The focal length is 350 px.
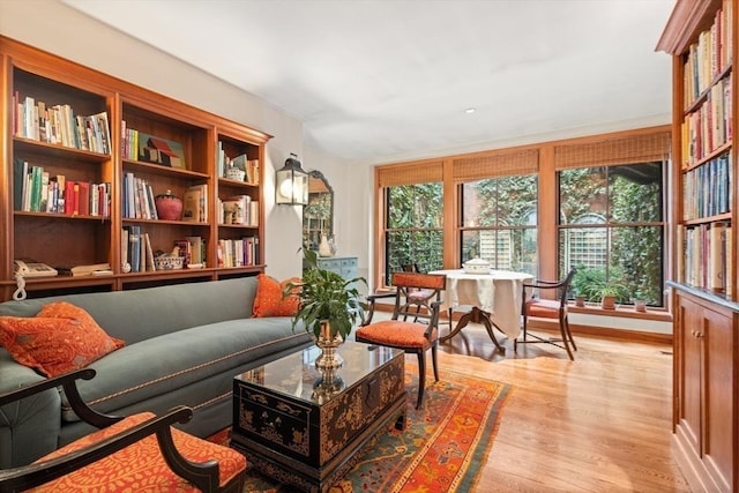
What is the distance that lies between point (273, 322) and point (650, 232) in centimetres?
439

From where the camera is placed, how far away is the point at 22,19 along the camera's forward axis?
2.06 meters

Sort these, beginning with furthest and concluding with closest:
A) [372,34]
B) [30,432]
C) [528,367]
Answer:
[528,367]
[372,34]
[30,432]

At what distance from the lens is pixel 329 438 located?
4.95 ft

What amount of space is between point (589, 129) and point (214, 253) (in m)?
4.50

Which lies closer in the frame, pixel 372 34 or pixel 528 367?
pixel 372 34

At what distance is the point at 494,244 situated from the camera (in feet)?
16.6

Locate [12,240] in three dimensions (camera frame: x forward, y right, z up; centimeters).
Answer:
(196, -199, 3)

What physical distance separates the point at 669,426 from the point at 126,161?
398 cm

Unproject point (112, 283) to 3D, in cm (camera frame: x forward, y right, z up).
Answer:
(244, -179, -26)

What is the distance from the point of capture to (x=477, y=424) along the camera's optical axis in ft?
7.18

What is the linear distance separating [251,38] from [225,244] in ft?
5.67

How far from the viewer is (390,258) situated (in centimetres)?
602

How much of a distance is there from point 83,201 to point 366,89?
243 cm

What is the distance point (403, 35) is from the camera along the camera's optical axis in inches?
97.2

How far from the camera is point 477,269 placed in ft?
13.2

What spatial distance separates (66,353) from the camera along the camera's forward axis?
1647 millimetres

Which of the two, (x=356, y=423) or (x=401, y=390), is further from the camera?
(x=401, y=390)

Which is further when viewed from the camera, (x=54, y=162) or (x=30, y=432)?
(x=54, y=162)

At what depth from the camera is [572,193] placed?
15.0 ft

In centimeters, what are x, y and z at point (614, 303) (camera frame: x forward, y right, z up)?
(427, 298, -69)

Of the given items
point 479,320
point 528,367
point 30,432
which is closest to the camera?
point 30,432

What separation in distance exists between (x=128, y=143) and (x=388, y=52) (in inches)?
80.2
